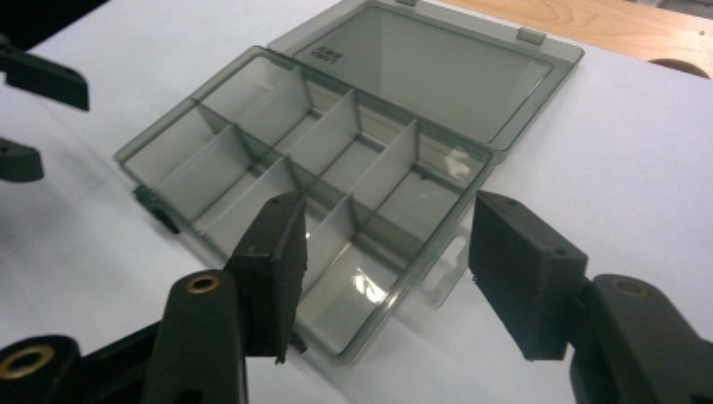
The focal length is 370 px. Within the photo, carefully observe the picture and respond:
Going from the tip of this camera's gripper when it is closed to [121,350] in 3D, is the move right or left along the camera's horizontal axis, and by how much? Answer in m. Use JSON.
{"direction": "left", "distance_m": 0.050}

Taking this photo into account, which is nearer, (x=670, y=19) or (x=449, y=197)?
(x=449, y=197)

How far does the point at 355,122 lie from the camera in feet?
0.82

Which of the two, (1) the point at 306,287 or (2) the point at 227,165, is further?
(2) the point at 227,165

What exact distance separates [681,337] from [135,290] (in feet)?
0.84

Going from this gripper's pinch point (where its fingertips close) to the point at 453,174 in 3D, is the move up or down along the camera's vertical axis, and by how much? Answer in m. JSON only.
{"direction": "up", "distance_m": 0.026}

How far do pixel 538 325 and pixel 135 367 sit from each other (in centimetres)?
7.9

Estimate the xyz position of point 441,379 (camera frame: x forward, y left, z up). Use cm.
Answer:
(17.7, -4.2, -8.6)

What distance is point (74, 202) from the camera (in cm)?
27.3

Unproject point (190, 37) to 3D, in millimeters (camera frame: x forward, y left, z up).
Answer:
(367, 166, 167)

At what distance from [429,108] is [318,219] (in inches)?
4.64

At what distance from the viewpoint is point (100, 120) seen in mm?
320

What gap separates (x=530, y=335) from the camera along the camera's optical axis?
7.8 centimetres

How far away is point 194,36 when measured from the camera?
0.37 m

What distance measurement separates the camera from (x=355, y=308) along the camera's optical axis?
0.20m

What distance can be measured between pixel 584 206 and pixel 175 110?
269 mm

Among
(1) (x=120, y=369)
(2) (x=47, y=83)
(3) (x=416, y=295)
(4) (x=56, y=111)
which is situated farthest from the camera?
(4) (x=56, y=111)

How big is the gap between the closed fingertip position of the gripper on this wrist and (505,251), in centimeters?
3.7

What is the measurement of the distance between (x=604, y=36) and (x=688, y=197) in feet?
0.57

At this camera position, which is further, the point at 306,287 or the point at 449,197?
the point at 449,197

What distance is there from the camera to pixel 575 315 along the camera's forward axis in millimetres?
72

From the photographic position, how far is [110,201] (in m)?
0.27

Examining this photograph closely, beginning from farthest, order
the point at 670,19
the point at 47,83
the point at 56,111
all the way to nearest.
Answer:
1. the point at 56,111
2. the point at 670,19
3. the point at 47,83

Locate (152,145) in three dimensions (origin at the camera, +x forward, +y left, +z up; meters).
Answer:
(0.245, 0.137, 0.039)

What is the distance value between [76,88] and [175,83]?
10.8cm

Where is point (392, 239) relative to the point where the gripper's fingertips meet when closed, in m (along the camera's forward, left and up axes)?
(0.084, -0.011, -0.012)

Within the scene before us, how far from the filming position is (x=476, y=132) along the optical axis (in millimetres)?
252
